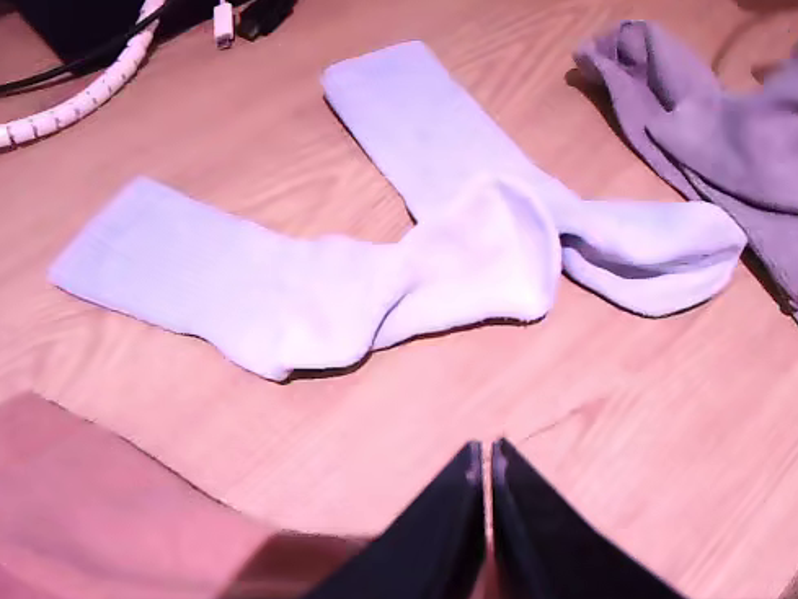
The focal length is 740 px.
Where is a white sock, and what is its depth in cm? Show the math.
Pixel: (281, 302)
Endpoints: (51, 279), (557, 277)
Size in pixels = √((557 - 51)² + (279 - 277)²) = 506 px
Actual size ≈ 23.4 cm
Distance from the camera = focal length × actual size / size in pixels = 740 × 23.4 / 506 = 34.2 cm
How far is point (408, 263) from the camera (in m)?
0.318
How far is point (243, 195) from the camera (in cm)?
38.4
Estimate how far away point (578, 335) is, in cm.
33.6
